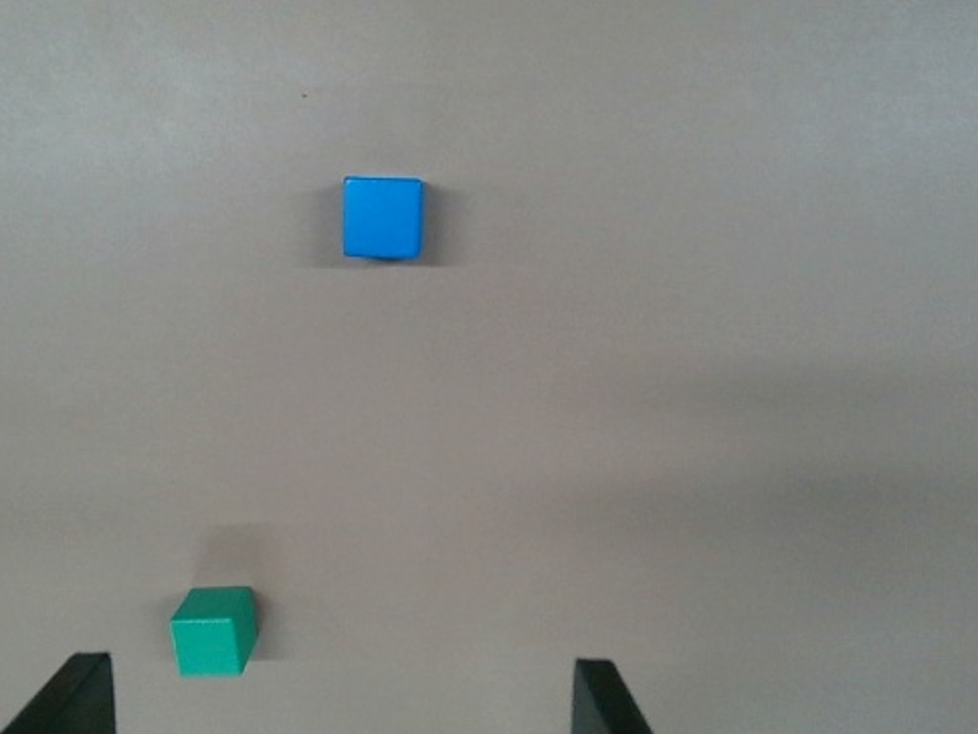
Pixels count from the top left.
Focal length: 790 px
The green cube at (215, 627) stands 5.0 cm high.
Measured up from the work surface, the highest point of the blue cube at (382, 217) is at 4.8 cm.
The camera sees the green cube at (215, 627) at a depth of 57.6 cm.
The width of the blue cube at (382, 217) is 4.9 cm.
